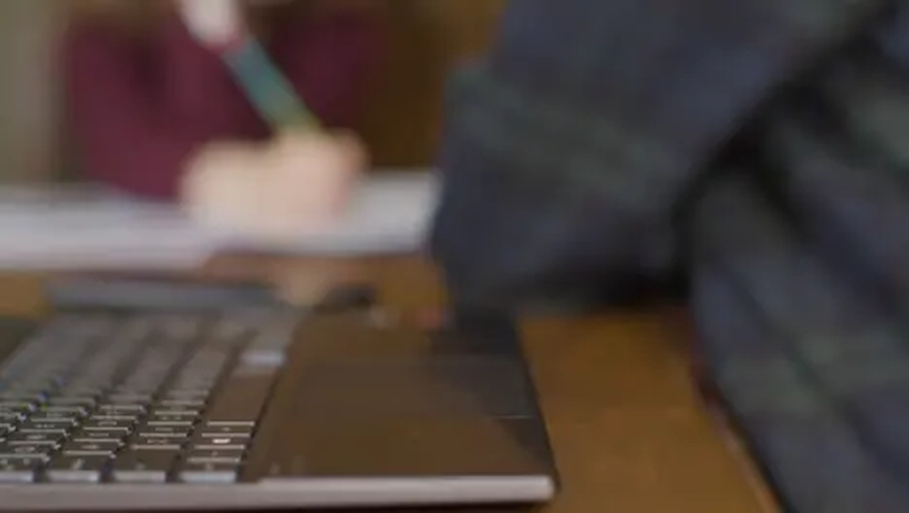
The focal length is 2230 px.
Compare the depth of the pencil @ (267, 86) and the laptop key @ (241, 397); which is closer to the camera?
the laptop key
Compute the norm of the vector from the pencil @ (267, 86) to the laptop key @ (241, 397). Answer in cm.
52 centimeters
